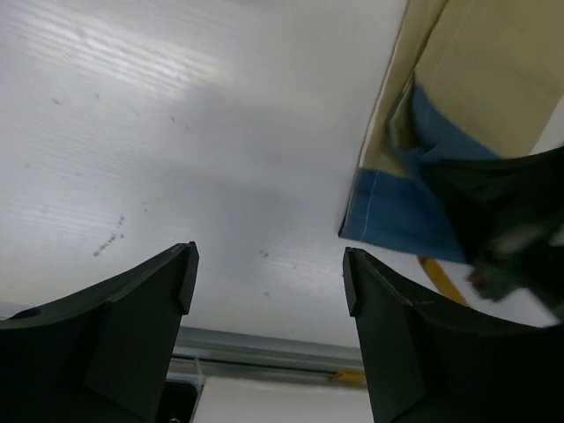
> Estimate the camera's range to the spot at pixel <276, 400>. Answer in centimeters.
35.1
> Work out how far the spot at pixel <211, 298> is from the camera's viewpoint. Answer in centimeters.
30.6
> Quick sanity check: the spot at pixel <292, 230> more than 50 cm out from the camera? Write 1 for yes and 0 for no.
0
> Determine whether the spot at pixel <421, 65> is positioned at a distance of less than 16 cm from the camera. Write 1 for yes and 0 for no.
0
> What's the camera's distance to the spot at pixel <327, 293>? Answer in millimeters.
332
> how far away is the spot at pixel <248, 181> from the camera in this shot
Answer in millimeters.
280
